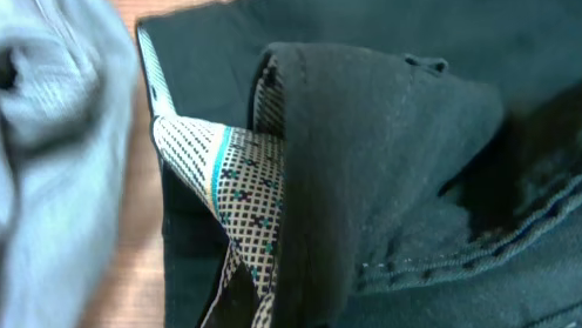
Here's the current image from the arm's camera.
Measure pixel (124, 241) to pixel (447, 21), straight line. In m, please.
0.243 metres
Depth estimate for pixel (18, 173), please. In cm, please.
12.5 centimetres
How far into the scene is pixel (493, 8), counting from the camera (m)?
0.249 metres
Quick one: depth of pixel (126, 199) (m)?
0.227 metres
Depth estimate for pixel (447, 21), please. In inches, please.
9.6 inches
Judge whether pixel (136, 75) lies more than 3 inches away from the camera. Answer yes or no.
Yes
